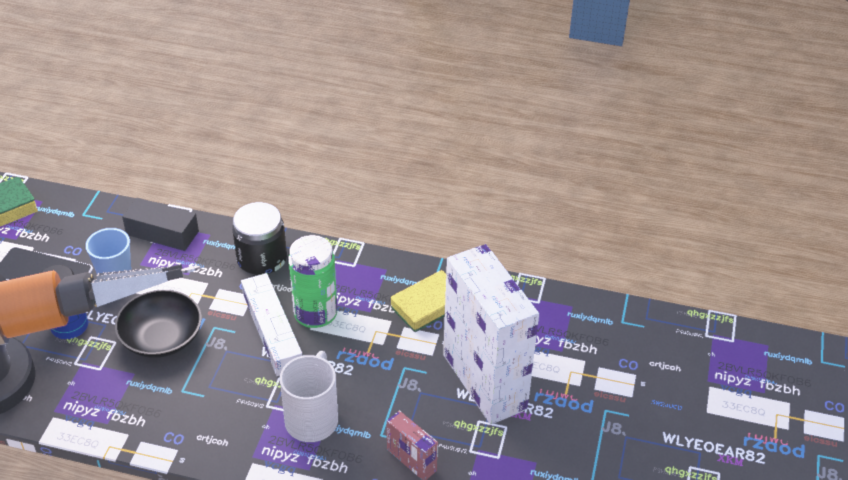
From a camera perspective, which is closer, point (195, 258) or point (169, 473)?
point (169, 473)

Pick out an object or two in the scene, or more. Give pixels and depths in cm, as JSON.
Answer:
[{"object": "jar", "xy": [313, 281], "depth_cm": 188.4}, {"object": "block", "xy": [160, 224], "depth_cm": 206.8}]

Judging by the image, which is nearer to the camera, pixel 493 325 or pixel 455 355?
pixel 493 325

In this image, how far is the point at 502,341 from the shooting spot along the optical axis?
1705 mm

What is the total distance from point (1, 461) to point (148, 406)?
3.327 ft

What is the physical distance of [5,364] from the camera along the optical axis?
1838 millimetres

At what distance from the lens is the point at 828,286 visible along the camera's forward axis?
3.10m

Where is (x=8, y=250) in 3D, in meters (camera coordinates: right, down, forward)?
(-0.711, 0.018, 2.083)

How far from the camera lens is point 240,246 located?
2009 mm

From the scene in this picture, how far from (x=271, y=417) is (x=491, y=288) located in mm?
398

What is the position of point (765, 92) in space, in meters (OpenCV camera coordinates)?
(1.027, -0.444, 3.662)

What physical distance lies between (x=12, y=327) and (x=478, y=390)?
2.257 feet

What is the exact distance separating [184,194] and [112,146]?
0.30 metres

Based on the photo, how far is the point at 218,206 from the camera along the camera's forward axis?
3.28m

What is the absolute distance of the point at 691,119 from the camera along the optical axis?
3567mm

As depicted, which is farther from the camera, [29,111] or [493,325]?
[29,111]

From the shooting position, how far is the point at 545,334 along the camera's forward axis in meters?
1.97

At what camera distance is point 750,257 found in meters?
3.17
